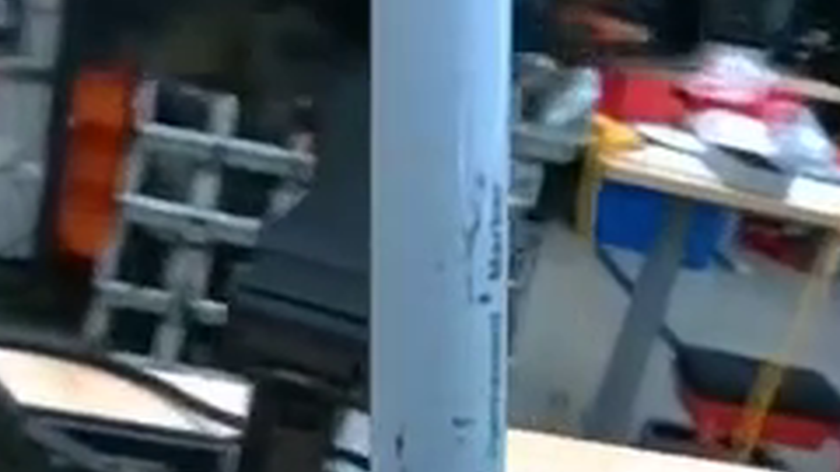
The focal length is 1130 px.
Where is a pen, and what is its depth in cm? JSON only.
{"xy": [442, 204], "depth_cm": 9.3}
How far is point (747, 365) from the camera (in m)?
2.467
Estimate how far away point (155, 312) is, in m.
2.339
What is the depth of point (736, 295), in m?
3.898
